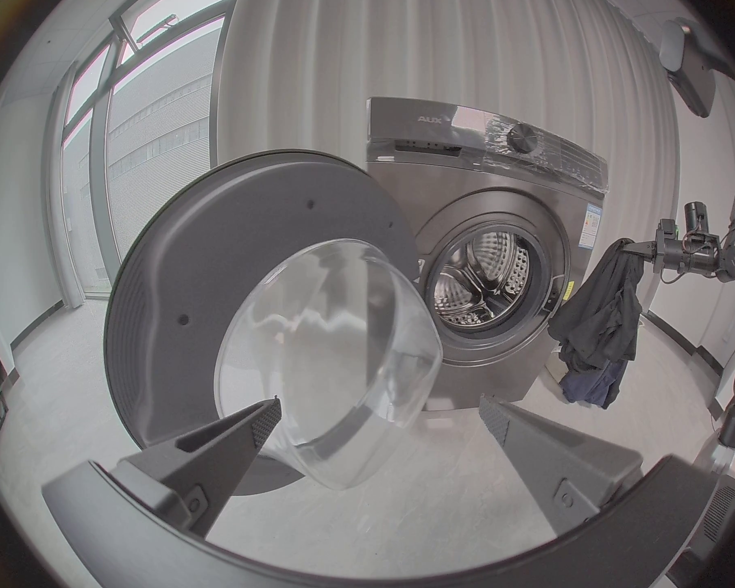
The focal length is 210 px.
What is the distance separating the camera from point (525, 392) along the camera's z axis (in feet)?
1.974

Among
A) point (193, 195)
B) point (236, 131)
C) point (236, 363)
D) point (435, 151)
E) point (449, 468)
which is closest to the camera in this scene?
point (193, 195)

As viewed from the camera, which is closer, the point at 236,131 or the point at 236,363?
the point at 236,363

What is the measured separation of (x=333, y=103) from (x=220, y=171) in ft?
2.826

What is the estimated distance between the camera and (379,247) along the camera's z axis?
0.855ft

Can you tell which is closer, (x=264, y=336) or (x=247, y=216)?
(x=247, y=216)

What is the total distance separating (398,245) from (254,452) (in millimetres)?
279

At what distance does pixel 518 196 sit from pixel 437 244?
203 millimetres

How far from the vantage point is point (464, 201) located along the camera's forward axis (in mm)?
359

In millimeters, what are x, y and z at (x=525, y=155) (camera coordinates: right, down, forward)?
(298, -266, 292)

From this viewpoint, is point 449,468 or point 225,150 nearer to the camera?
point 449,468

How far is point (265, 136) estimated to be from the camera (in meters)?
0.709

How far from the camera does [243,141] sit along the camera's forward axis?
71.0cm

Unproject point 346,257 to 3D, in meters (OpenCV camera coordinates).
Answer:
(-0.022, -0.038, 0.217)

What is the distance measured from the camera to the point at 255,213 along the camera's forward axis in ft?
0.423

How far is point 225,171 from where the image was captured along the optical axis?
11.5 centimetres

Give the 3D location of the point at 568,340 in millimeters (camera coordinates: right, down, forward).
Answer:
(479, 111, 371)

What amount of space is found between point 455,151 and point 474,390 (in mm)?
656

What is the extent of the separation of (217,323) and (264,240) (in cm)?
6.8

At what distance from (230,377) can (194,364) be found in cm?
3.3

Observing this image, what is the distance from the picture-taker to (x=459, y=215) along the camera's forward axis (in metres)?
0.375

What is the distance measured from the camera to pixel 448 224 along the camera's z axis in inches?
15.16

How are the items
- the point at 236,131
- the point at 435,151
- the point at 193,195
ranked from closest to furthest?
the point at 193,195, the point at 435,151, the point at 236,131
